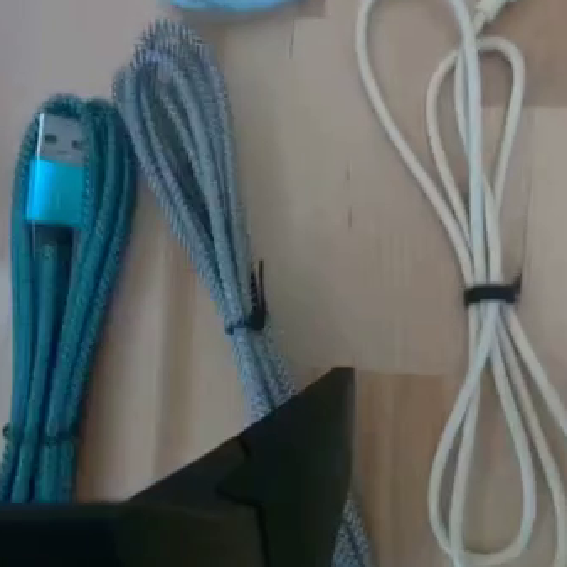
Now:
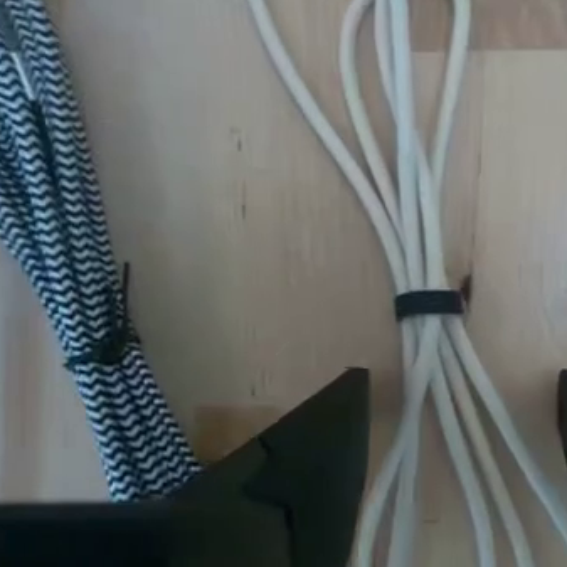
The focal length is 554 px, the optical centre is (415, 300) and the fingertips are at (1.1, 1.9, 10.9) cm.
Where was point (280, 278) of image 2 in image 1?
[375, 272]
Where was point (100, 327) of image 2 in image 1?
[249, 302]
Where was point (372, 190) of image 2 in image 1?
[447, 207]
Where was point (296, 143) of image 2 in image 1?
[390, 173]
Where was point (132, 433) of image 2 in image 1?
[270, 383]
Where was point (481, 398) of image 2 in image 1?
[528, 370]
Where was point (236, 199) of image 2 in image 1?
[344, 212]
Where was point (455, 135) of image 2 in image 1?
[511, 169]
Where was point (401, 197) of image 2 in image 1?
[470, 213]
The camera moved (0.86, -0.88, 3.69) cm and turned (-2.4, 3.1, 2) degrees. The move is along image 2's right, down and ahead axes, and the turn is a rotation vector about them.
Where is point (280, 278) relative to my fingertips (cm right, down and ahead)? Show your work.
Same point in image 1: (375, 272)
Lens distortion: small
Corrected for the turn = (375, 272) rotated by (2.4, -3.1, -2) degrees = (343, 250)
Disparity in x = 343 - 280 = 63 px
Pixels from centre = 343 - 415 = -72 px
Depth = (focal length * move right - pixels from centre * move ahead) / disparity = (554 * 0.86 - (-72) * 3.69) / 63 = (476.44 - (-265.68)) / 63 = 742.12 / 63 = 11.8 cm
Right of the camera = (x - centre x) * depth / focal length = (280 - 415) * 11.8 / 554 = -2.9 cm
Down from the camera = (y - centre y) * depth / focal length = (278 - 300) * 11.8 / 554 = -0.5 cm
From the fingertips = (right, down, depth) - fingertips = (-2.9, -0.5, 11.8) - (1.1, 1.9, 10.9) = (-4.0, -2.4, 0.9) cm
Between the fingers? no
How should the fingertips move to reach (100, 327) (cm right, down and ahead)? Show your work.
Same point in image 1: (249, 302)
Lens distortion: small
Corrected for the turn = (249, 302) rotated by (2.4, -3.1, -2) degrees = (215, 285)
Disparity in x = 215 - 100 = 115 px
Pixels from centre = 215 - 415 = -200 px
Depth = (focal length * move right - pixels from centre * move ahead) / disparity = (554 * 0.86 - (-200) * 3.69) / 115 = (476.44 - (-738)) / 115 = 1214.44 / 115 = 10.6 cm
Right of the camera = (x - centre x) * depth / focal length = (100 - 415) * 10.6 / 554 = -6.0 cm
Down from the camera = (y - centre y) * depth / focal length = (327 - 300) * 10.6 / 554 = 0.5 cm
From the fingertips = (right, down, depth) - fingertips = (-6.0, 0.5, 10.6) - (1.1, 1.9, 10.9) = (-7.1, -1.4, -0.3) cm
Between the fingers? no
